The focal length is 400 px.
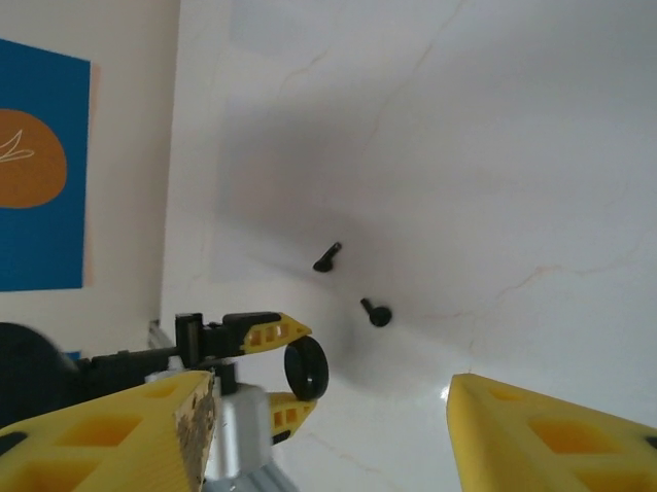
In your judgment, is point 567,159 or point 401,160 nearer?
point 567,159

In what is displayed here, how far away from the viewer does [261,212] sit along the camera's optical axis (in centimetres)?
46.4

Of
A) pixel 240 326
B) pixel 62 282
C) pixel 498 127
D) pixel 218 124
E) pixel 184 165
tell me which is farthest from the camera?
pixel 62 282

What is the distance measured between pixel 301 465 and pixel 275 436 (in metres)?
0.14

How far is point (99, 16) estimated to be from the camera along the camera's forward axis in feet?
2.33

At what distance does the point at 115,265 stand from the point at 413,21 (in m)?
0.72

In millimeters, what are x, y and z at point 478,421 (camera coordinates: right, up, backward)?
(28, -33, -76)

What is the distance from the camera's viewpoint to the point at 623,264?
0.608ft

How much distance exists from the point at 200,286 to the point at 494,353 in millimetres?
481

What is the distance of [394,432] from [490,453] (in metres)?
0.25

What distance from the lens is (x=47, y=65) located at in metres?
0.68

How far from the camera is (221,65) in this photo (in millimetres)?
563

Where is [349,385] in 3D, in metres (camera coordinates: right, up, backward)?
(0.018, -0.116, -0.336)

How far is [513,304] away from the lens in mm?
227

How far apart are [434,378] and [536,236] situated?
0.11 metres

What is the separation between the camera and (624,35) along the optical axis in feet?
0.61

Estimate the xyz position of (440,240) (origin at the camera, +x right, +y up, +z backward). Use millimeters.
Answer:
(74, 4, -267)

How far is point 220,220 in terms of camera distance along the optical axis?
0.55m

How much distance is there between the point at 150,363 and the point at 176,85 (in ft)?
2.05

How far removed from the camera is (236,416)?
204 mm

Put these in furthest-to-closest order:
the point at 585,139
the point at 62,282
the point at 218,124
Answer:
the point at 62,282 > the point at 218,124 > the point at 585,139

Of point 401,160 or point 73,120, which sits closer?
point 401,160
